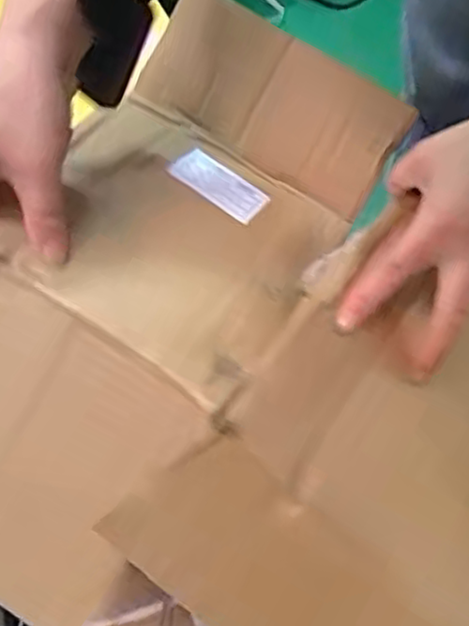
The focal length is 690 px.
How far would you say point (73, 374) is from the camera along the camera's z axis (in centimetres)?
40.5

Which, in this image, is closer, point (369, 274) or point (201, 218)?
point (369, 274)

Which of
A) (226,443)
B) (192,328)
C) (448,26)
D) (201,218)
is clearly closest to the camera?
(226,443)

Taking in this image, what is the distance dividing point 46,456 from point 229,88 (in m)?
0.298

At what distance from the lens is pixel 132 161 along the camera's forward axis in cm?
49.7

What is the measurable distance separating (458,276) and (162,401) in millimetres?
191

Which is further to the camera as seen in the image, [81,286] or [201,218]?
[201,218]

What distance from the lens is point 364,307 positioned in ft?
1.355

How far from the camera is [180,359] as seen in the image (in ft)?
1.314

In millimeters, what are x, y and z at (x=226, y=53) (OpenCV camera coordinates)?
(-4, -193, 526)

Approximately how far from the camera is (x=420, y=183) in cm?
42.9

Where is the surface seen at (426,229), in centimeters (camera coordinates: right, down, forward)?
(11.8, -5.1, 41.3)

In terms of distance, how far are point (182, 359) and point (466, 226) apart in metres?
0.185

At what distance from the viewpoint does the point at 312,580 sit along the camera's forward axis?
0.395 m

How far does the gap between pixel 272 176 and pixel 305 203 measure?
0.032 meters

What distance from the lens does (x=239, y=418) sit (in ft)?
1.248

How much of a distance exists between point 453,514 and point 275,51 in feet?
1.180

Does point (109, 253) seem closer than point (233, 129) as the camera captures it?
Yes

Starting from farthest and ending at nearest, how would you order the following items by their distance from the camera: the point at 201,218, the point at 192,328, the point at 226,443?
1. the point at 201,218
2. the point at 192,328
3. the point at 226,443

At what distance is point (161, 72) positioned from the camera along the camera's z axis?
0.525 meters

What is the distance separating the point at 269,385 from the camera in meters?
0.388

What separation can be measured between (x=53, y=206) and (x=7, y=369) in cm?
11.0

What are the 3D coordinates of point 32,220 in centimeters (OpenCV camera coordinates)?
(-11.0, -5.1, 39.5)
